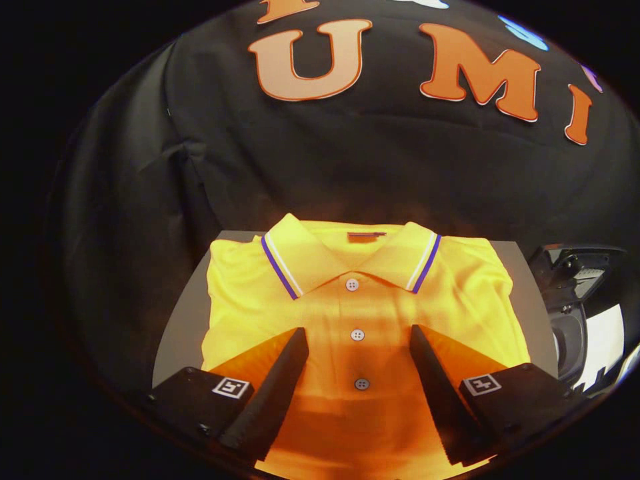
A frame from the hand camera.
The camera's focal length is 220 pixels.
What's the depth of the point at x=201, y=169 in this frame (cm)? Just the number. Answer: 56.4
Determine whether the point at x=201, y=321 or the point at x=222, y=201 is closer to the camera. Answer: point at x=201, y=321
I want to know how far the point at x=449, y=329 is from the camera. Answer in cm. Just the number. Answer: 13.2
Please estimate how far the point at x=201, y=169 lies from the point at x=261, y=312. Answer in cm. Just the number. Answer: 60.5
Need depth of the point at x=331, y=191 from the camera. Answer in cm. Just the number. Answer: 65.9
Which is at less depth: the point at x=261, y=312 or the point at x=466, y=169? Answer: point at x=261, y=312
